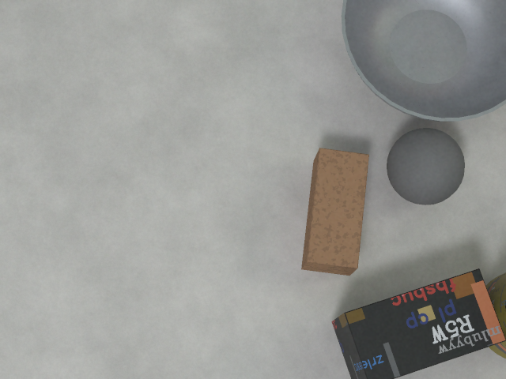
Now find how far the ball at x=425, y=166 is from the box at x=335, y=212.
8.4 centimeters
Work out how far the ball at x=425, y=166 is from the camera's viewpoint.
86.4 centimeters
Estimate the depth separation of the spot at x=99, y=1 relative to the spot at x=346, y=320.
12.7 centimeters
